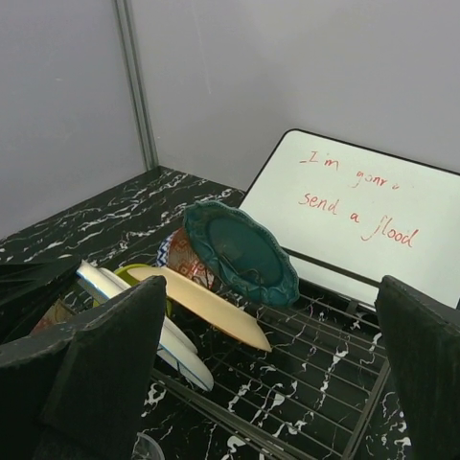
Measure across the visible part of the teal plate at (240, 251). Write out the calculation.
Physical span ≈ 19.7 cm
Edges: (190, 206), (294, 301)
Span in the image = √((294 − 190)² + (301 − 206)²) = 141 px
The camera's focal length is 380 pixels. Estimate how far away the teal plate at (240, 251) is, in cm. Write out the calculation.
Distance = focal length × physical span ÷ span in the image = 380 × 19.7 ÷ 141 = 53.1 cm
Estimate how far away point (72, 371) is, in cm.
8.0
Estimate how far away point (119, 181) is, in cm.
100.2
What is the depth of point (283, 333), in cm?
57.4
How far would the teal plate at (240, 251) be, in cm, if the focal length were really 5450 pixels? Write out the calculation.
Distance = focal length × physical span ÷ span in the image = 5450 × 19.7 ÷ 141 = 761.5 cm
